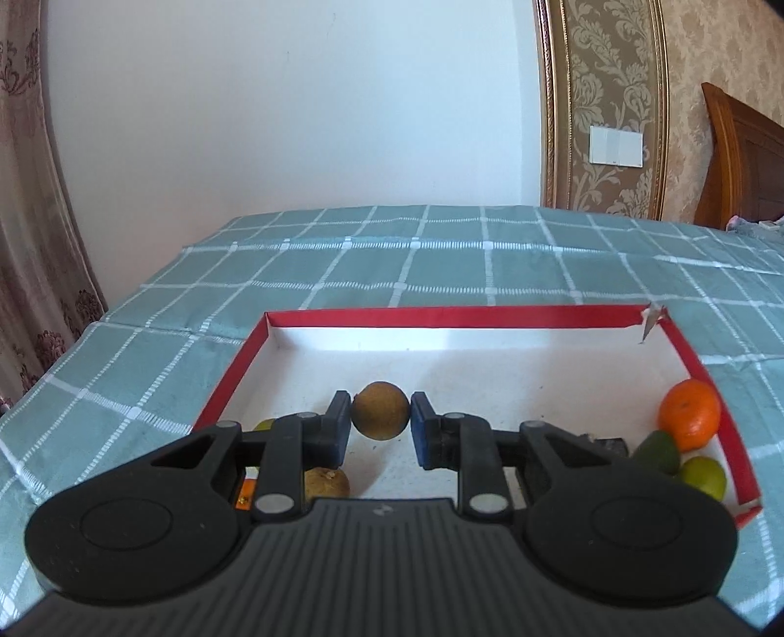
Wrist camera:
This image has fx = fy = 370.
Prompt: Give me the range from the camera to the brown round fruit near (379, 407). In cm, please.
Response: It's roughly 13.4 centimetres from the lens.

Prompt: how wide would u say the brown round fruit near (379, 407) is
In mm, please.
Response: My estimate is 23 millimetres.

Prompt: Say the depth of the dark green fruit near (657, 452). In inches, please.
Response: Roughly 5.5 inches from the viewpoint.

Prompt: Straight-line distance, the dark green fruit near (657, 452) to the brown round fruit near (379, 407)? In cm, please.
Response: About 14.9 centimetres.

